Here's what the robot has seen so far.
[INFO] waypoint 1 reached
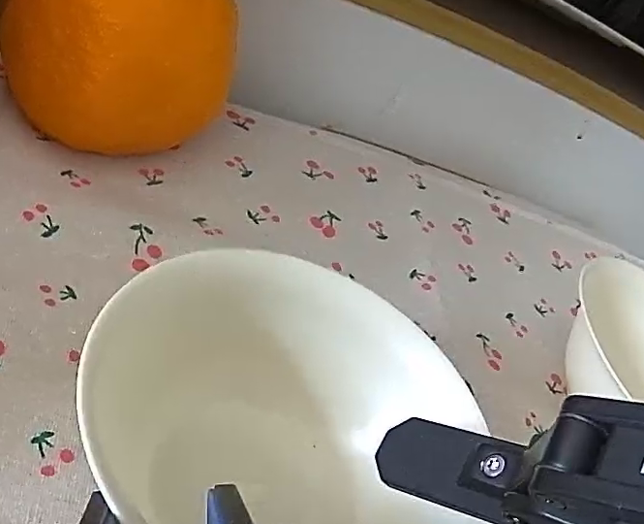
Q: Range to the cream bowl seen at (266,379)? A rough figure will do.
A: 0.20 meters
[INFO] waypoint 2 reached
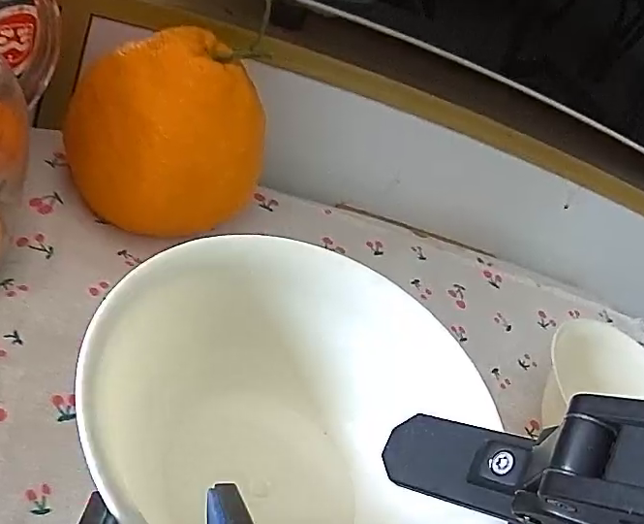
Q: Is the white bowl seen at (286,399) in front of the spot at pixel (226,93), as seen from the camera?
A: yes
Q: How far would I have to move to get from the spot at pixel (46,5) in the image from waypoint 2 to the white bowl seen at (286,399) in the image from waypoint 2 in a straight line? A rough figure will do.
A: 0.22 meters
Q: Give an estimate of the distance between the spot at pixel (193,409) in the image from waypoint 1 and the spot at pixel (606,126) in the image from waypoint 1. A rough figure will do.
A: 0.34 meters
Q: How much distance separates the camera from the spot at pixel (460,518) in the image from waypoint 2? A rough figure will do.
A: 0.17 meters
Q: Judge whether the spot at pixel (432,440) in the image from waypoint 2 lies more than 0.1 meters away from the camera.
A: yes
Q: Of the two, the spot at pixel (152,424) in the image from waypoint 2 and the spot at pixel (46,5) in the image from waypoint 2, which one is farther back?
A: the spot at pixel (46,5) in the image from waypoint 2
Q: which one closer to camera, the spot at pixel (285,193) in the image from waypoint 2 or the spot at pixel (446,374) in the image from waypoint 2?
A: the spot at pixel (446,374) in the image from waypoint 2
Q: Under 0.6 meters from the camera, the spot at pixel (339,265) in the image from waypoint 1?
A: yes
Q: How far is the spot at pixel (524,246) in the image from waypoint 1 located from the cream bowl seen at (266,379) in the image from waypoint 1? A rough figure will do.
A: 0.23 meters
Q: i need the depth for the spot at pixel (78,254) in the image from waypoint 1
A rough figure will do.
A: 0.23 meters
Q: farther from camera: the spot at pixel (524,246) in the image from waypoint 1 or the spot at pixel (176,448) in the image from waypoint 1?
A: the spot at pixel (524,246) in the image from waypoint 1
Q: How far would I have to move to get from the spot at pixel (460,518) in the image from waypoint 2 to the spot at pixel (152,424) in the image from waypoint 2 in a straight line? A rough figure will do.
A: 0.08 meters
